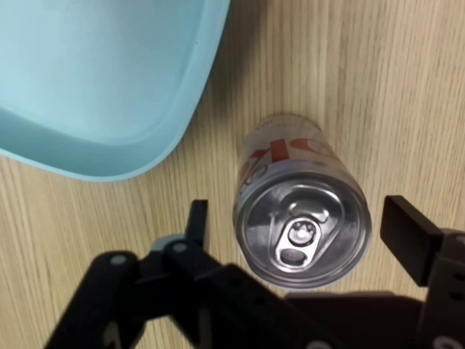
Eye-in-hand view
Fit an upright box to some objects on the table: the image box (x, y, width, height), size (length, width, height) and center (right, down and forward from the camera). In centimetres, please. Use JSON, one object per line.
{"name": "silver soda can", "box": [233, 115, 139, 174], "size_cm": [5.8, 5.2, 10.3], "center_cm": [3.2, 0.3, 19.3]}

